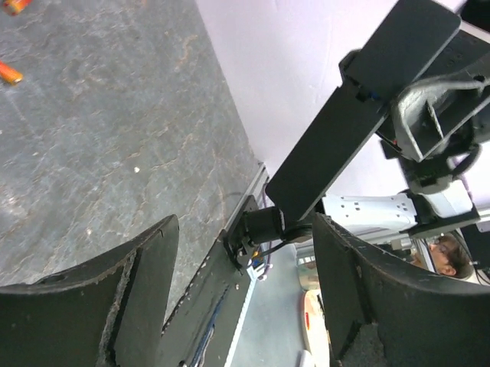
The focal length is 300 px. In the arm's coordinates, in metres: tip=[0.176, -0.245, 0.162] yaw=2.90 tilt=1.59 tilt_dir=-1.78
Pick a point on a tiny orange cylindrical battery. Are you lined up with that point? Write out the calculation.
Tiny orange cylindrical battery: pixel (8, 76)
Going straight down, the gripper lands at: (34, 282)
Offset right in the picture: about -0.092 m
Offset up in the picture: about 0.116 m
Picture right, in the arm's axes = (cos(yaw), sin(yaw)) = (cos(2.90), sin(2.90)) = (-0.971, 0.239)
Picture up, in the arm's axes = (-sin(yaw), cos(yaw)) = (-0.239, -0.971)
Move = offset right * picture right + offset up * picture up = -0.092 * (-0.971, 0.239) + 0.116 * (-0.239, -0.971) = (0.062, -0.135) m
Target = tip + move = (0.176, -0.245) + (0.062, -0.135) = (0.238, -0.380) m
Distance to move = sqrt(0.062^2 + (-0.135)^2) = 0.149 m
Lined up (within 0.02 m)? 0.149 >= 0.02, so no
